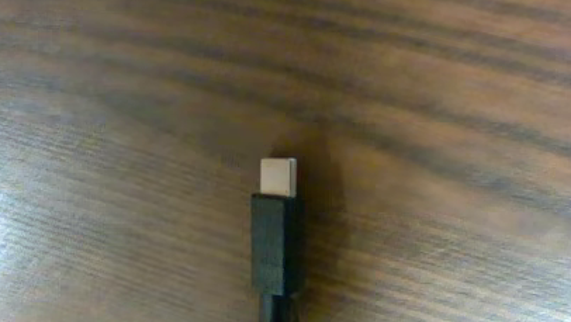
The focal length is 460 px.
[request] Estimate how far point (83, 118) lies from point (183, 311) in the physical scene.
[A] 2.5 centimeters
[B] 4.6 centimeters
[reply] [B] 4.6 centimeters
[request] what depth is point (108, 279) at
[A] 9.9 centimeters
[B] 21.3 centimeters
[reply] [A] 9.9 centimeters
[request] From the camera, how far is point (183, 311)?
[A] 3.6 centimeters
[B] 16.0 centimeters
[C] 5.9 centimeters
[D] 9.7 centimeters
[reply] [D] 9.7 centimeters
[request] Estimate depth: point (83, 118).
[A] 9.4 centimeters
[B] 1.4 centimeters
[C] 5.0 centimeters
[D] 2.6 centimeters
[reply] [A] 9.4 centimeters
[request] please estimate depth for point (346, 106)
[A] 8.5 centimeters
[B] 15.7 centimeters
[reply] [A] 8.5 centimeters
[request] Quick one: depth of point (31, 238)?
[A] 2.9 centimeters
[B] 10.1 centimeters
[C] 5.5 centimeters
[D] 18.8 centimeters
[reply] [B] 10.1 centimeters
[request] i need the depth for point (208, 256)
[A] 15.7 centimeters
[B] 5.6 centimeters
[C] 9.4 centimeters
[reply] [C] 9.4 centimeters
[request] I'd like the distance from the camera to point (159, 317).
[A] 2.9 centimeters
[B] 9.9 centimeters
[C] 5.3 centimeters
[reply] [B] 9.9 centimeters
